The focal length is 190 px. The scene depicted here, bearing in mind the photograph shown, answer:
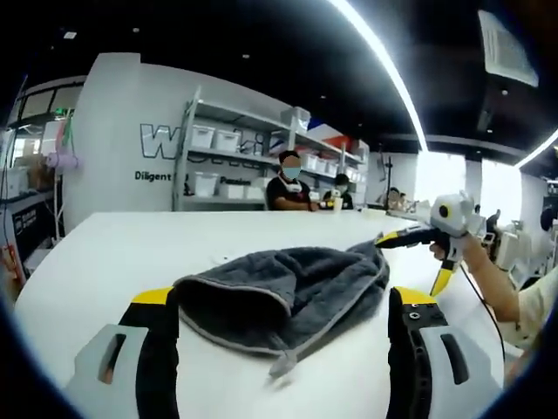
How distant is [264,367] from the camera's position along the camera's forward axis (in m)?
0.137

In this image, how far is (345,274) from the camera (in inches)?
10.51

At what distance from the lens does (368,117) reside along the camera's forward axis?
3639 millimetres

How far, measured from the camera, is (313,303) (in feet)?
0.748

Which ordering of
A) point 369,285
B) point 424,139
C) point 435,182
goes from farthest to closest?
1. point 435,182
2. point 424,139
3. point 369,285

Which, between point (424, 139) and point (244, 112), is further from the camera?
point (424, 139)

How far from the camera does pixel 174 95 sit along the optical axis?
1910mm

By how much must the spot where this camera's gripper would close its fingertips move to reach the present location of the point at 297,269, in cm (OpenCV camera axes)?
(2.8, 4.8, 16.6)

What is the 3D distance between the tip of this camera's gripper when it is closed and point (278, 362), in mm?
97

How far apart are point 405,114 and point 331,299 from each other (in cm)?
463.2

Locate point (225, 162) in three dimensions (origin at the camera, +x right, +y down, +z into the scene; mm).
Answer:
(-868, -702, 2670)

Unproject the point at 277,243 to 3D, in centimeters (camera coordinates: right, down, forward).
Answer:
(-1.4, 10.8, 56.5)

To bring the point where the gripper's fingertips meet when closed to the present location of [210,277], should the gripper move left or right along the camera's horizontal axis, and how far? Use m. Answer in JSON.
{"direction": "left", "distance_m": 0.097}

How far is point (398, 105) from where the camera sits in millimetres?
2842

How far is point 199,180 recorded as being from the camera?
201.0cm

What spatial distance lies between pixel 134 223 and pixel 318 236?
0.717 meters

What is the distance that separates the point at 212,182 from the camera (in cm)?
213.2

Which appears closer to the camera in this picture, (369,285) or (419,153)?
(369,285)

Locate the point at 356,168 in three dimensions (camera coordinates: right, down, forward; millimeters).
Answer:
(2145, -1187, 4996)

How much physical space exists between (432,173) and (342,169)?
12.340 ft

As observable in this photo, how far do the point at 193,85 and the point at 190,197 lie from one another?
1.739m

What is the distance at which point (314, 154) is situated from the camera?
4.052 metres

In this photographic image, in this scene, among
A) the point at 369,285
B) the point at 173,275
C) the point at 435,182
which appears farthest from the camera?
the point at 435,182

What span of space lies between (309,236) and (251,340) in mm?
554

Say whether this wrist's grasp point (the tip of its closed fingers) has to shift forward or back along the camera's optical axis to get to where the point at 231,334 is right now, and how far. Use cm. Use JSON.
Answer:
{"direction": "forward", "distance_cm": 4.6}

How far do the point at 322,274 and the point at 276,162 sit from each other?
2347 mm

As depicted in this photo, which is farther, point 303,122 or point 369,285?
point 303,122
